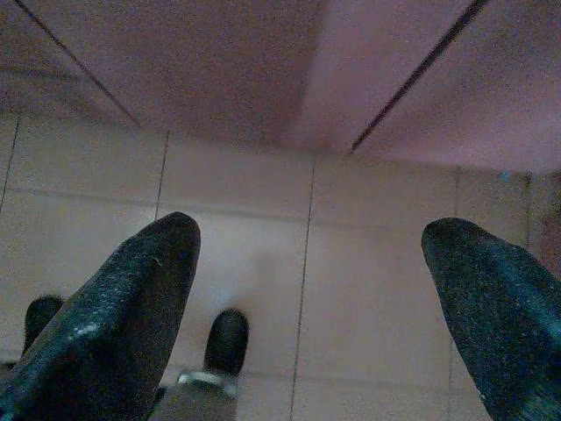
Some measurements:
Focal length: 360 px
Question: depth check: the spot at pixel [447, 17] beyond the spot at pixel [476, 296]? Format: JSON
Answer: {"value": true}

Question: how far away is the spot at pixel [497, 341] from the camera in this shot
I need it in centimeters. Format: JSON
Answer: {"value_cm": 6.7}

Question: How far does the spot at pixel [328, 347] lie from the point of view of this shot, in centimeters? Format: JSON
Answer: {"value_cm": 64.4}

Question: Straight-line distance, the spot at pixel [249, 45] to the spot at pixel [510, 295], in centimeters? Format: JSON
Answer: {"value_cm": 31.0}

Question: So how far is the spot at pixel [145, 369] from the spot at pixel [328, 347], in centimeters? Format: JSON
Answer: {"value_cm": 62.8}

